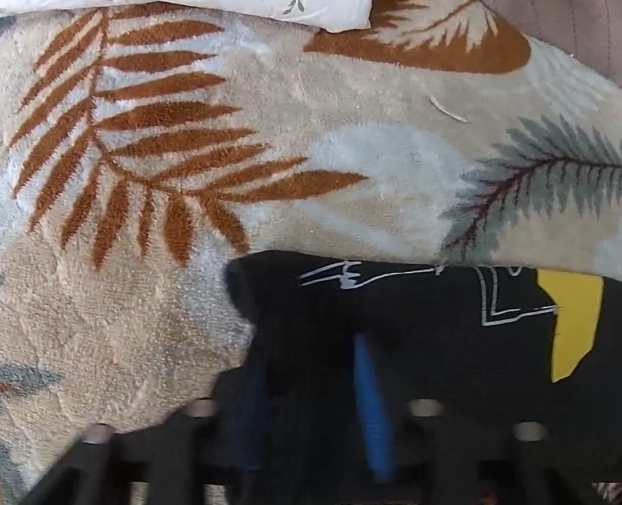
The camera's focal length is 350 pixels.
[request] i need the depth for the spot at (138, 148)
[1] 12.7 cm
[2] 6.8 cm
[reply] [1]
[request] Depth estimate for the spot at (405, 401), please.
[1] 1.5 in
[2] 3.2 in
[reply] [2]
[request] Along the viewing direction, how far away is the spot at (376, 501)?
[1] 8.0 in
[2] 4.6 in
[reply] [2]
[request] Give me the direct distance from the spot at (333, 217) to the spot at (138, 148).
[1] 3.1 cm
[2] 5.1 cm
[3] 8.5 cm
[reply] [3]
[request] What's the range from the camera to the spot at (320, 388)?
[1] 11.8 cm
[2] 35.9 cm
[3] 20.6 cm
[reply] [1]
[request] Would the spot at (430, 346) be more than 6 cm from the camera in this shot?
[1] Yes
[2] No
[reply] [1]
